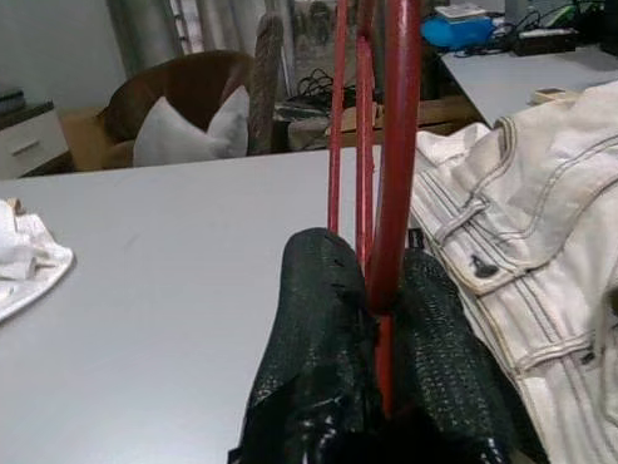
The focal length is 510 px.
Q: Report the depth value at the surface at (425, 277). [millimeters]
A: About 79 millimeters
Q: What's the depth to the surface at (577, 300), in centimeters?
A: About 31.4 centimeters
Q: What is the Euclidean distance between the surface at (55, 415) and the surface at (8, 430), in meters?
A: About 0.029 meters
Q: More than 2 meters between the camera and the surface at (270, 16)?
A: No
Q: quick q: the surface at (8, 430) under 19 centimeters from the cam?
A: No
